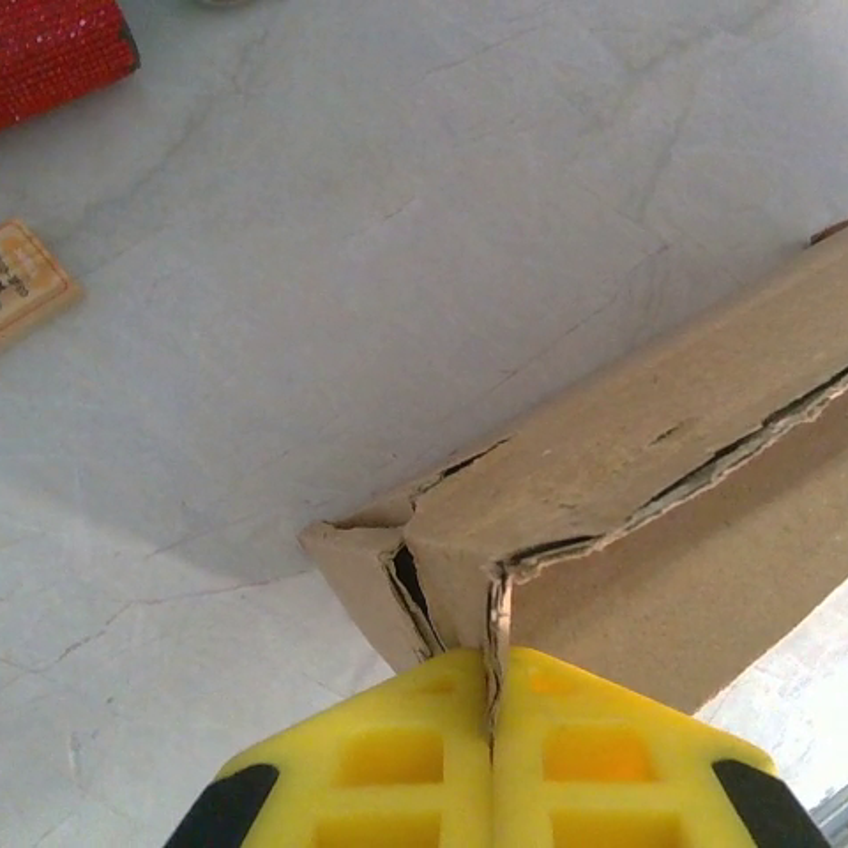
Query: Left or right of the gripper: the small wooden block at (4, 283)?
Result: left
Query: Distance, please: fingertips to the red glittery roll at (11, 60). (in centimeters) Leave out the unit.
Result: 22.8
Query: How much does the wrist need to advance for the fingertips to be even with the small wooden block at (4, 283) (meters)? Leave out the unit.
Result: 0.147
